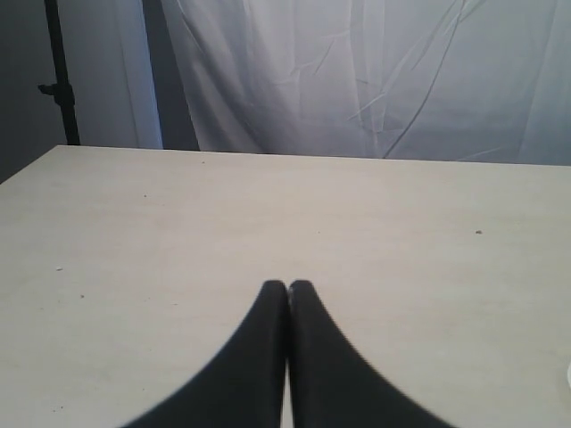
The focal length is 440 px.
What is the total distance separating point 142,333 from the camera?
36.2 centimetres

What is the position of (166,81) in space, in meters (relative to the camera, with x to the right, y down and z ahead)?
(-0.238, -0.228, 0.892)

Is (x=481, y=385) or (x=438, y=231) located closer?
(x=481, y=385)

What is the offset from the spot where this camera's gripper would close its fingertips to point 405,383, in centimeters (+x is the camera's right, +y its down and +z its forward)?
(8.7, 10.6, 20.3)

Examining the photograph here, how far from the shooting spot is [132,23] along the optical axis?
85.2cm

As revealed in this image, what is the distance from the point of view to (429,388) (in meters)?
0.320

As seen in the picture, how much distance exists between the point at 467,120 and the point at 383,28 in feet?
0.699

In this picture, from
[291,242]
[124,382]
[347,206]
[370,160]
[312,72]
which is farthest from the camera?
[312,72]

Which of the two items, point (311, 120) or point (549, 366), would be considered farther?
point (311, 120)

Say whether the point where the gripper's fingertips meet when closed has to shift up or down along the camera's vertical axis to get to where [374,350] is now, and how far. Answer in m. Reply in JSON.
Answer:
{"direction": "down", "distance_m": 0.092}

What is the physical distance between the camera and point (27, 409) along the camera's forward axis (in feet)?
0.985

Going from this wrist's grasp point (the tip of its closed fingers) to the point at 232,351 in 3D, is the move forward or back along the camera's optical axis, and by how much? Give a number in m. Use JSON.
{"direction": "back", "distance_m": 0.039}

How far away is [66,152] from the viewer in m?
0.676

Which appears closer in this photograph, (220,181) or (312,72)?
(220,181)

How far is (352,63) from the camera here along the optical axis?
736mm

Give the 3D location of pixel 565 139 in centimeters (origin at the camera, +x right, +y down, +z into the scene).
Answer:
(47.2, -9.2, 74.5)

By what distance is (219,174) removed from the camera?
619 millimetres

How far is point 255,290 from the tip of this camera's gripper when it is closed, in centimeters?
29.7

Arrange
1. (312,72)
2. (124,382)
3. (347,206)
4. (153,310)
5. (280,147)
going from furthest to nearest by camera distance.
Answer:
1. (280,147)
2. (312,72)
3. (347,206)
4. (153,310)
5. (124,382)

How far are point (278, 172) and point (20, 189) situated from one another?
0.337m

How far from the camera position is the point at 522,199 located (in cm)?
56.8

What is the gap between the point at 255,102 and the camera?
2.675 feet

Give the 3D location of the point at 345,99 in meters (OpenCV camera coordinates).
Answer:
(0.107, -0.165, 0.765)

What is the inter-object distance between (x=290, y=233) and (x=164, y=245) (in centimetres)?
13.7

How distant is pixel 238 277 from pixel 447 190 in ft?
1.048

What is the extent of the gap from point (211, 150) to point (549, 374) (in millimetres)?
729

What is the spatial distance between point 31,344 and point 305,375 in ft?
1.162
